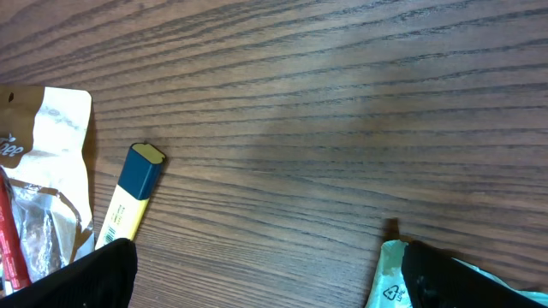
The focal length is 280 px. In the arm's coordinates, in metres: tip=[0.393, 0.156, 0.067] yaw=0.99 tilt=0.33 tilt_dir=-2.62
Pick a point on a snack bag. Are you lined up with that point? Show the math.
Snack bag: at (44, 112)
Where the gripper would land: (309, 178)
Offset right in the picture ~ -0.199 m
Offset up in the picture ~ 0.031 m
Picture right, in the arm's axes = (cos(yaw), sin(yaw)) = (cos(0.99), sin(0.99)) = (0.549, 0.836)
Picture up, in the arm's axes = (-sin(yaw), cos(yaw)) = (-0.836, 0.549)
Move = offset right * picture right + offset up * picture up = -0.199 * (0.549, 0.836) + 0.031 * (-0.836, 0.549) = (-0.135, -0.149) m
Goal = tip + move = (0.393, 0.156) + (-0.135, -0.149) = (0.258, 0.007) m
Distance to move = sqrt((-0.135)**2 + (-0.149)**2) = 0.201 m
Lined up (within 0.02 m)? 0.201 >= 0.02, so no
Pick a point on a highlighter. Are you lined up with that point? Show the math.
Highlighter: at (145, 158)
Where the gripper would land: (309, 178)
Offset right in the picture ~ -0.106 m
Offset up in the picture ~ 0.006 m
Picture right, in the arm's axes = (cos(yaw), sin(yaw)) = (cos(0.99), sin(0.99)) = (0.549, 0.836)
Picture up, in the arm's axes = (-sin(yaw), cos(yaw)) = (-0.836, 0.549)
Move = offset right * picture right + offset up * picture up = -0.106 * (0.549, 0.836) + 0.006 * (-0.836, 0.549) = (-0.063, -0.085) m
Goal = tip + move = (0.393, 0.156) + (-0.063, -0.085) = (0.330, 0.071) m
Distance to move = sqrt((-0.063)**2 + (-0.085)**2) = 0.106 m
Lined up (within 0.02 m)? 0.106 >= 0.02, so no
